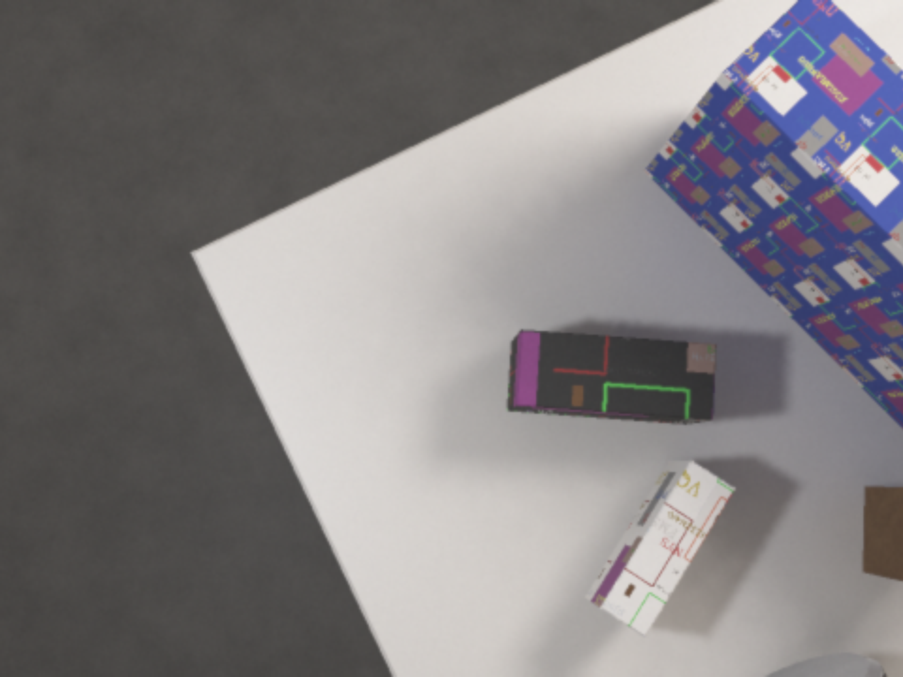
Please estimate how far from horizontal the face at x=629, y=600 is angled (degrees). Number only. 0
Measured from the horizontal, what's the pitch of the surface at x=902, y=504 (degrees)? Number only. 90
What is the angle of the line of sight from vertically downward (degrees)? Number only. 7
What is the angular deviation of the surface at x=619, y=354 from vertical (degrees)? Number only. 90
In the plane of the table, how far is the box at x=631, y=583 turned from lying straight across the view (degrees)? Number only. 57
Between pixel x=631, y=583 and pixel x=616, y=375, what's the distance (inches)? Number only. 3.9
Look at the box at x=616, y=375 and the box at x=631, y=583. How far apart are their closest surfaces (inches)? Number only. 0.8
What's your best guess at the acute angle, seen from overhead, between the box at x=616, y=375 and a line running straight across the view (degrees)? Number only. 4
